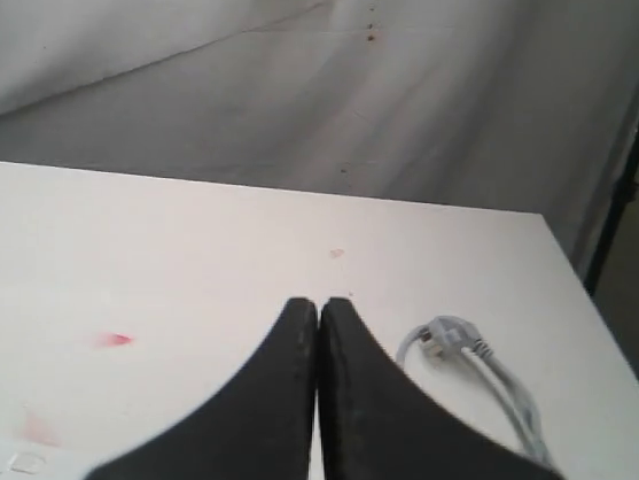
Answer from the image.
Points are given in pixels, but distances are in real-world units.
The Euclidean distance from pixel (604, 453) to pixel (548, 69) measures 0.667 m.
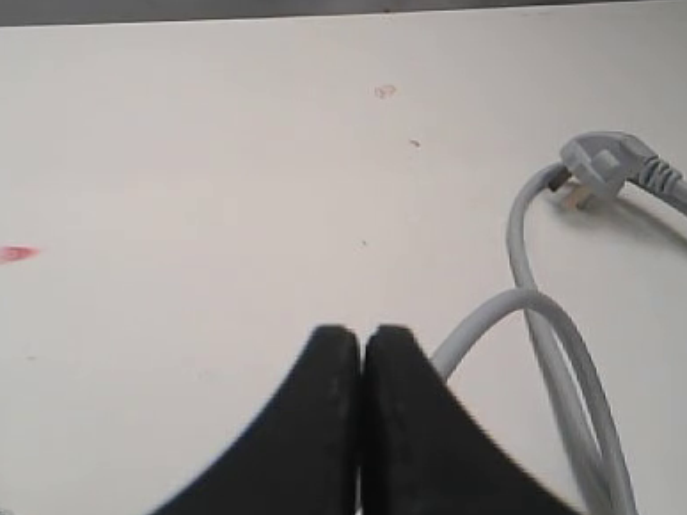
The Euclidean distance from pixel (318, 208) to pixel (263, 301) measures 0.078 m.
